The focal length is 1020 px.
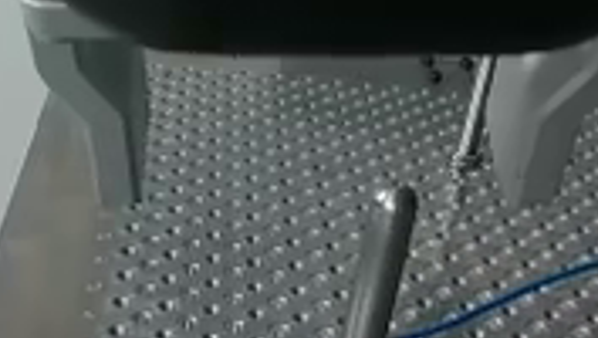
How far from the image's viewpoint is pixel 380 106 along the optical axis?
668 mm

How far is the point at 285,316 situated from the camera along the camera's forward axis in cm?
45.9

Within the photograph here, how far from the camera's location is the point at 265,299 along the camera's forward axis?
1.532 ft

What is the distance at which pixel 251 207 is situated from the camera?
533mm

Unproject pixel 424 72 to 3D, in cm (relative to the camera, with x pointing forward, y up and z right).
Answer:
(72.9, 6.8, 8.8)

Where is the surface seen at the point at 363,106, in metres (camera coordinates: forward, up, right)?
(0.665, 0.041, 0.041)

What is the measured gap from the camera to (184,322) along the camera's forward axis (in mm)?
446

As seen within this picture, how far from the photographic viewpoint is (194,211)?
0.523 meters

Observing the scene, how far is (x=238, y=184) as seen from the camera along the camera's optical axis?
1.820ft

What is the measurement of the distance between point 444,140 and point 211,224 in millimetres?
188

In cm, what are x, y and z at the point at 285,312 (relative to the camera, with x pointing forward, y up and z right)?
(46.1, -6.4, -0.6)

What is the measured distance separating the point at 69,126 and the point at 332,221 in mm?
165

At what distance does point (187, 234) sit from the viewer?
1.650 ft

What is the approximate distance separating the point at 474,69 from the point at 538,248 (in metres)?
0.232

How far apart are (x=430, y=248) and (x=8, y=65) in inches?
33.53

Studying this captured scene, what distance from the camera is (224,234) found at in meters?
0.508

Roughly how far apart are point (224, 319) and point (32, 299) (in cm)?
8.4
